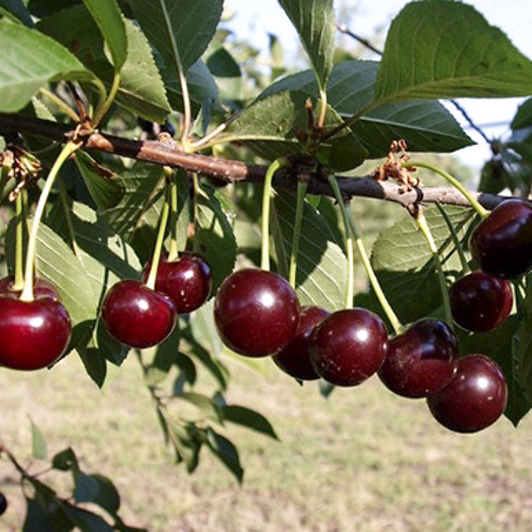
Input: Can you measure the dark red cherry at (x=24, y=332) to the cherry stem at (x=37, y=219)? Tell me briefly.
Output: Around 31 mm.
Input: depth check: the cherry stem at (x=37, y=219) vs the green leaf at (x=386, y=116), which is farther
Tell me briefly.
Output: That would be the green leaf.
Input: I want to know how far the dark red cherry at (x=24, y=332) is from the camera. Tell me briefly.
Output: Roughly 283 mm from the viewpoint.
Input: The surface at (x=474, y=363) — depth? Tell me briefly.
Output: About 325 mm from the camera.
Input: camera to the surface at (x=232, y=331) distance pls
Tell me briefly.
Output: Depth: 292 mm.
